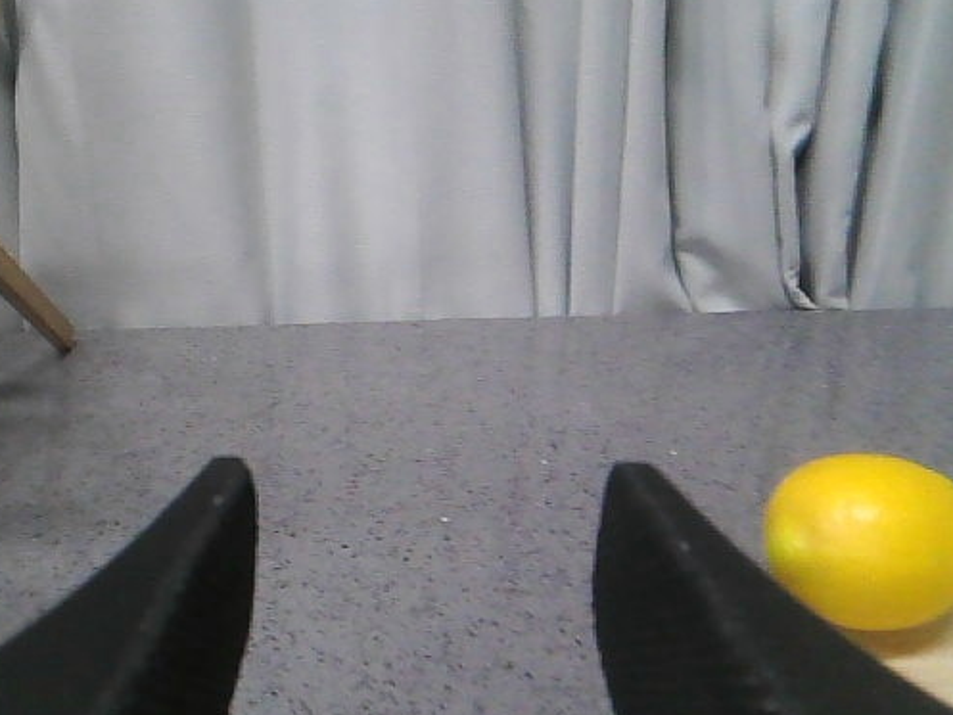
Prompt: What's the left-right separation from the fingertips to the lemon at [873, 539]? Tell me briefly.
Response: 157 millimeters right, approximately.

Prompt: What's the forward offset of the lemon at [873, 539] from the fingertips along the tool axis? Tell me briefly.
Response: 178 millimeters forward.

